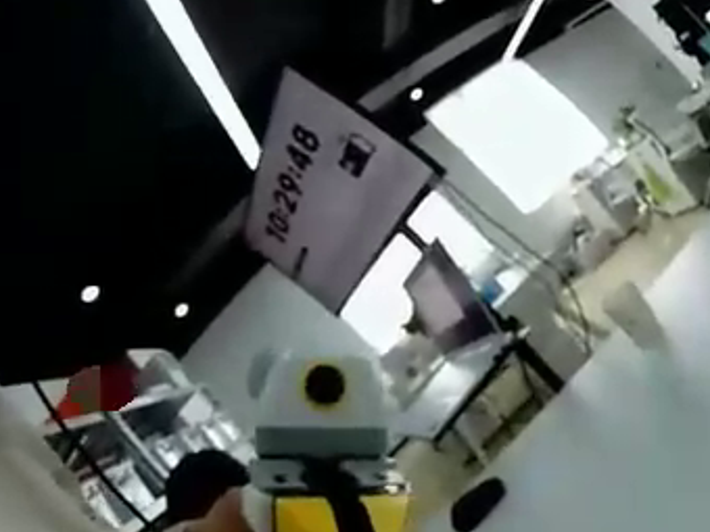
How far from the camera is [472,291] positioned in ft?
2.766

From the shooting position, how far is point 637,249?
342.9 cm

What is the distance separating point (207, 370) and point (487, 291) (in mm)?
3502

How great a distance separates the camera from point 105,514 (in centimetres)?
153.3

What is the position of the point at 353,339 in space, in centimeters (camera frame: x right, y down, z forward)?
(-1.3, 75.6, 458.0)

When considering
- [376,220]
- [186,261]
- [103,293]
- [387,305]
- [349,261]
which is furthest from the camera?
[387,305]

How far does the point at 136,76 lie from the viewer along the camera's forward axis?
7.566 ft

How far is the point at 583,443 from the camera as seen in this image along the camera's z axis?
48.4 centimetres

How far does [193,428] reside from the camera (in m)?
2.657

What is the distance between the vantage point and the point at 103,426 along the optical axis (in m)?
2.041

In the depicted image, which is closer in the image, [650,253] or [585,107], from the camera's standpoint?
[650,253]

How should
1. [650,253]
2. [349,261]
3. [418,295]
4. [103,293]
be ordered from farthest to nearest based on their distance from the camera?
1. [103,293]
2. [650,253]
3. [418,295]
4. [349,261]

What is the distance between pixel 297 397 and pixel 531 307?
2243 millimetres

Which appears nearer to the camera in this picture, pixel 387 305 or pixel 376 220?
pixel 376 220

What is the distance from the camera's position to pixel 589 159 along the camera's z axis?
466.8cm

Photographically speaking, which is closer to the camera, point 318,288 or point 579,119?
point 318,288

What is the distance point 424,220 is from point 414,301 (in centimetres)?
370.8

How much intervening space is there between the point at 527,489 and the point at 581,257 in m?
4.184

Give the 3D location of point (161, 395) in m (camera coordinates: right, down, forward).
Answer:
(-1.466, 0.873, 2.996)

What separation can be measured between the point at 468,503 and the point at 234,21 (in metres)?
2.957

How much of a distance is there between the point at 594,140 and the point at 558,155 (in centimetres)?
54.1

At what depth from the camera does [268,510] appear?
0.538 ft

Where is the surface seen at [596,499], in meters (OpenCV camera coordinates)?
(0.252, 0.239, 0.369)
